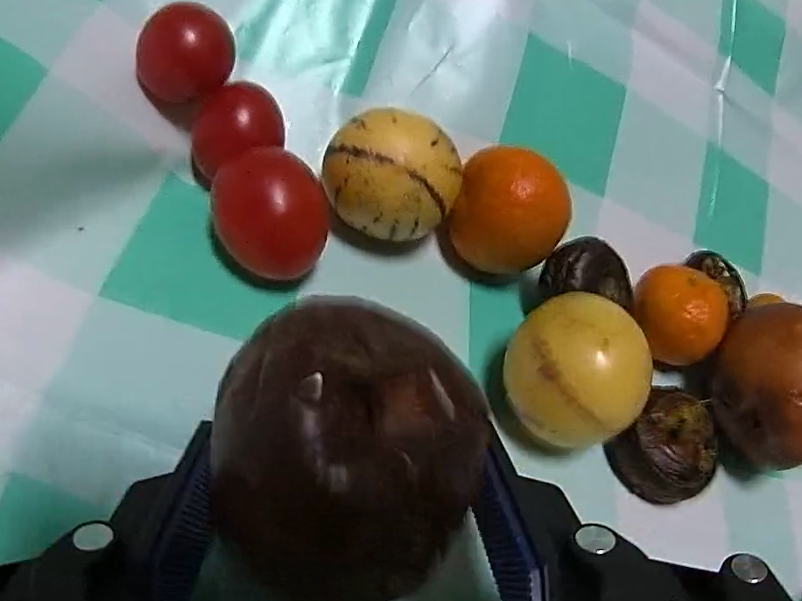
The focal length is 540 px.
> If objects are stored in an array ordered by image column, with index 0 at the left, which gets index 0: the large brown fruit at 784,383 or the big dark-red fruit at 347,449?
The big dark-red fruit
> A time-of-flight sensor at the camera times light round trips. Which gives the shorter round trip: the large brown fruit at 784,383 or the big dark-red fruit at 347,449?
The big dark-red fruit
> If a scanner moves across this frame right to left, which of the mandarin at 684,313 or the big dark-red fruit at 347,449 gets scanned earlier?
The mandarin
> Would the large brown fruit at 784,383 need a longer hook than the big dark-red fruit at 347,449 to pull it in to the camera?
Yes
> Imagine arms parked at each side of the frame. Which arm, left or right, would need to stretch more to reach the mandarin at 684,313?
Left
